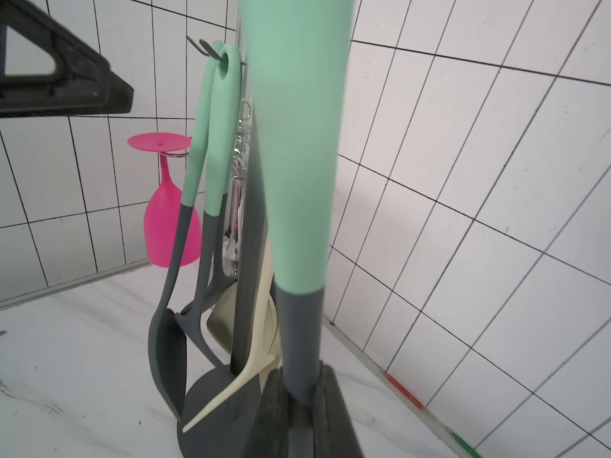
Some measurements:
Checking: how far is the spot at pixel <143, 60> from my camera right now?
(a) 323 mm (b) 674 mm (c) 224 mm (d) 467 mm
=> d
Is the spot at pixel <484, 119> less than 200 mm away from where the picture was taken?
(a) No (b) Yes
=> a
What is the distance between the spot at pixel <196, 8> and the spot at pixel <40, 375>, measured point to point?
(a) 600 mm (b) 338 mm
=> a
How far from the camera would you say the spot at pixel <574, 198> is?
(a) 290 mm (b) 636 mm
=> a
What is the depth value of the spot at pixel <40, 375>?
(a) 361 mm (b) 253 mm
=> a
Tell me if the spot at pixel <196, 8> is nearer to the camera than 1000 mm.
(a) Yes (b) No
=> a
